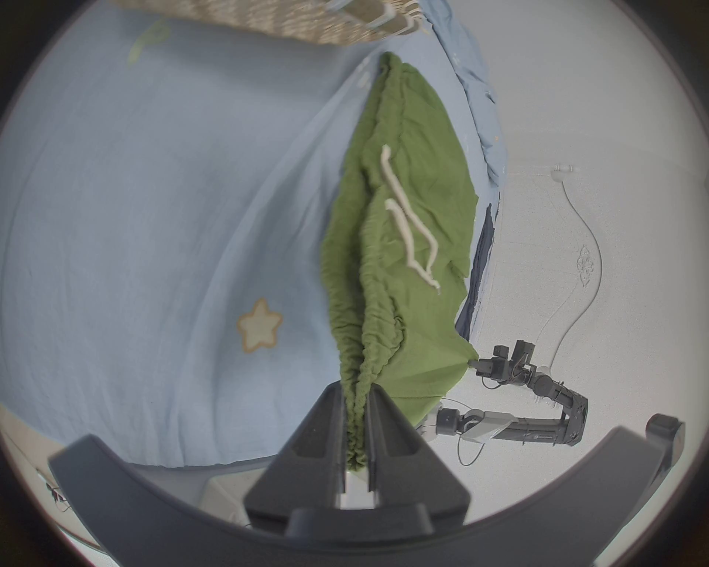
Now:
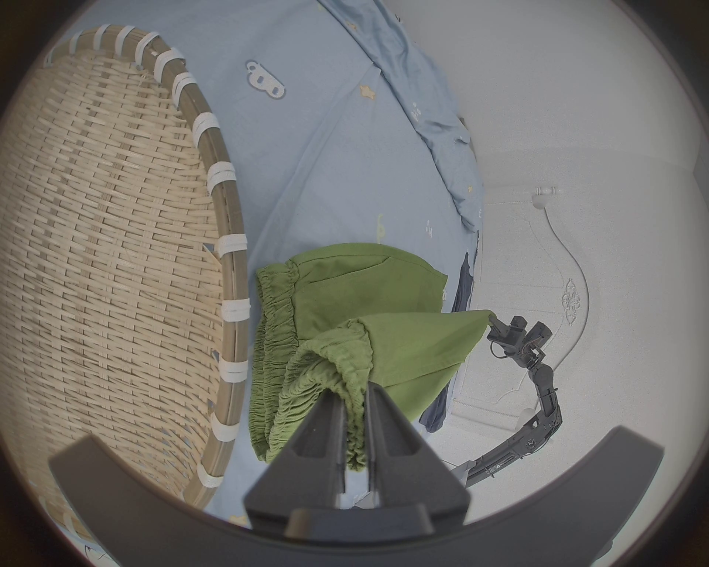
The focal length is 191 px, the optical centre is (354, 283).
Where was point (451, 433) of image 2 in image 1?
[465, 389]
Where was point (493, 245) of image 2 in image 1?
[513, 209]
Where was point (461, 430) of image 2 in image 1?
[475, 386]
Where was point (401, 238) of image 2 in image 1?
hidden
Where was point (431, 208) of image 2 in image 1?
[467, 131]
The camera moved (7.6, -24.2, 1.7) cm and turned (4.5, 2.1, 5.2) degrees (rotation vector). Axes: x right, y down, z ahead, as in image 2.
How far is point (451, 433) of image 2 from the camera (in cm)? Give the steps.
Same point in image 1: (465, 389)
Lens distortion: too large to triangulate
Depth by eye ≈ 78.9 cm
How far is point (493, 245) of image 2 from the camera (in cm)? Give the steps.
Same point in image 1: (513, 209)
Lens distortion: too large to triangulate
Depth by eye ≈ 97.7 cm
